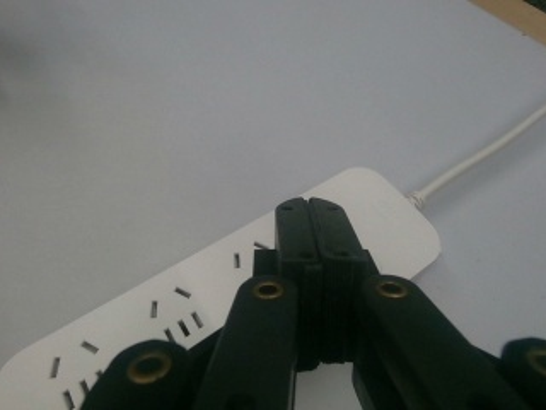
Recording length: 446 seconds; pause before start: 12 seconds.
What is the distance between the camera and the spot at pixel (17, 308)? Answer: 18.5 cm.
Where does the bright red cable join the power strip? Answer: The cable is white, not red, and it joins the strip at its right-hand end.
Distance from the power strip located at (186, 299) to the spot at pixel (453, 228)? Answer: 16.7 cm.
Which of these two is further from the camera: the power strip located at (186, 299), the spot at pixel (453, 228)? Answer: The spot at pixel (453, 228).
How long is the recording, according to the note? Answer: The recording is 446 seconds long.
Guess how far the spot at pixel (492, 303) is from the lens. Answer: 20.6 cm.
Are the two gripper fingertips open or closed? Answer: closed together
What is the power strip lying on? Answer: a plain, pale surface
